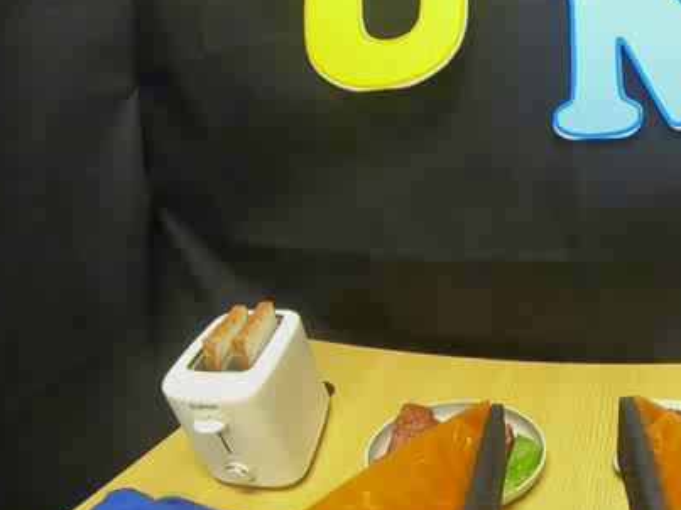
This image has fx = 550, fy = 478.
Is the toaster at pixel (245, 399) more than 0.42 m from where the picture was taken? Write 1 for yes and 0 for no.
1
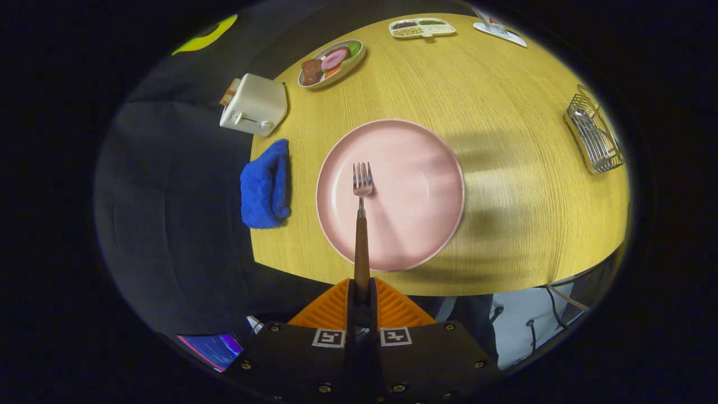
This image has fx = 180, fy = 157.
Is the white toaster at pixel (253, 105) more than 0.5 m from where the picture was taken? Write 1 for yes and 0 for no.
0
